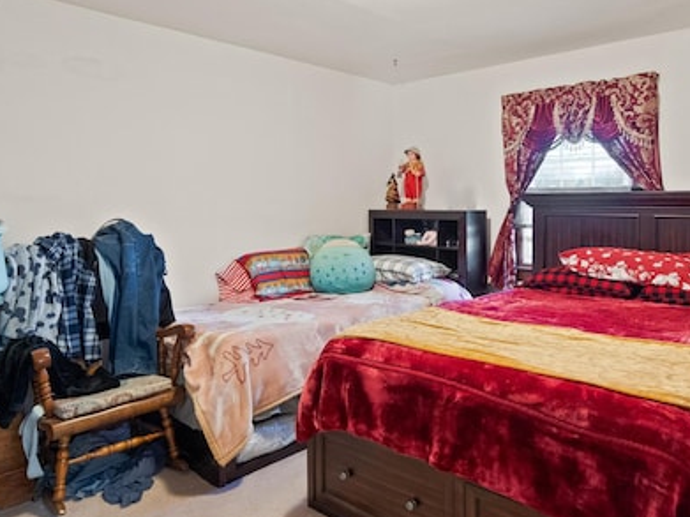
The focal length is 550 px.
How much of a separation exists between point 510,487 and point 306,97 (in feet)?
11.5

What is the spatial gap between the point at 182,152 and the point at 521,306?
8.00ft

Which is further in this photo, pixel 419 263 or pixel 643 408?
pixel 419 263

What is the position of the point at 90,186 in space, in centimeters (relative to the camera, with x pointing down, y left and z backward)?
(-45, 148, -351)

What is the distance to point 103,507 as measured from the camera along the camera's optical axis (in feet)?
9.18

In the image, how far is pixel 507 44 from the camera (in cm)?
367

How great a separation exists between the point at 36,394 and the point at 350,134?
9.84 feet

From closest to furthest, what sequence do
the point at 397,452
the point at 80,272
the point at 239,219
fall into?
1. the point at 397,452
2. the point at 80,272
3. the point at 239,219

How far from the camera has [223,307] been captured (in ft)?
12.3

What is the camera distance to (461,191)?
15.0 ft

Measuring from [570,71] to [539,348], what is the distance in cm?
256

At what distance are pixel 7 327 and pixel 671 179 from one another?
3822 mm

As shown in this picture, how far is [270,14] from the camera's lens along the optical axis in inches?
130

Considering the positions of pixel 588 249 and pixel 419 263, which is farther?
pixel 419 263

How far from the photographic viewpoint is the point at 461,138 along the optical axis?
14.9ft

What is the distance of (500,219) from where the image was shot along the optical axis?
14.2 feet

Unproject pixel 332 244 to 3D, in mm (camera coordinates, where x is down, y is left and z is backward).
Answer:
(-115, 72, -4165)

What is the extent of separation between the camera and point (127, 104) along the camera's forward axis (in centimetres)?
360

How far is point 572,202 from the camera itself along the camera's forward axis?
12.0ft

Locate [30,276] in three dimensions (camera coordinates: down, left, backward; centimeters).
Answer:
(7, 149, -294)

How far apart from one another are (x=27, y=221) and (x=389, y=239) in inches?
105

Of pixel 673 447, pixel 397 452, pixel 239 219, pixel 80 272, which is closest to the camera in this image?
pixel 673 447
